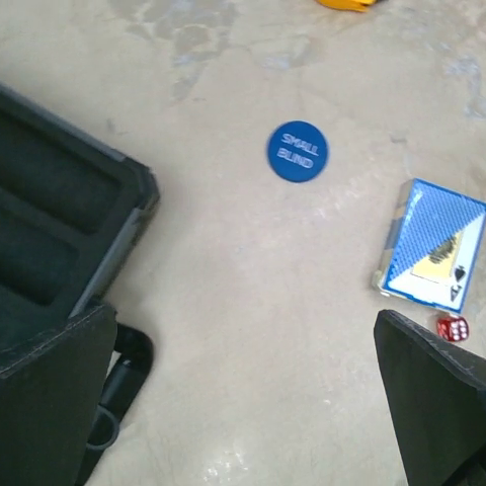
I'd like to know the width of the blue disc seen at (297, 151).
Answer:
~4.8 centimetres.
